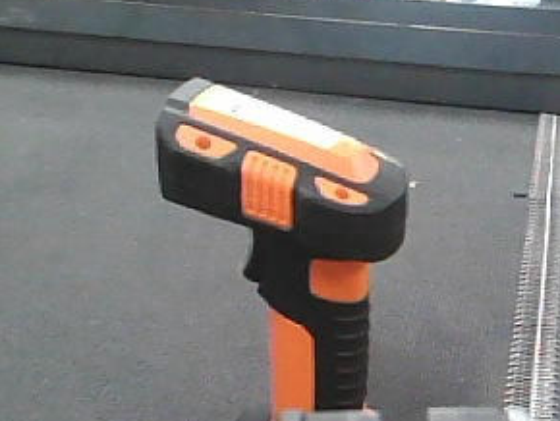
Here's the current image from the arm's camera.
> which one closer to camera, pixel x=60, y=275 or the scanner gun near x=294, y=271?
The scanner gun near x=294, y=271 is the nearer one.
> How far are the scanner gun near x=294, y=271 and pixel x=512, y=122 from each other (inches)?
About 22.4 inches.
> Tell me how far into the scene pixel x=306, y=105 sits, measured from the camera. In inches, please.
I'd say 38.4 inches.
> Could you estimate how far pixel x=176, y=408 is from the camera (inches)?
Estimated at 20.5 inches.
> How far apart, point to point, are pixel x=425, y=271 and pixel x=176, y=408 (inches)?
Roughly 8.4 inches in a straight line.
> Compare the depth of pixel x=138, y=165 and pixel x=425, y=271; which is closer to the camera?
Pixel x=425, y=271 is nearer the lens.
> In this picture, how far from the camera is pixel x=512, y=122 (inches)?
Pixel x=512, y=122 sits about 36.4 inches away.
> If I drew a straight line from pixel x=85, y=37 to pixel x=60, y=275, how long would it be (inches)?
18.6 inches or so.
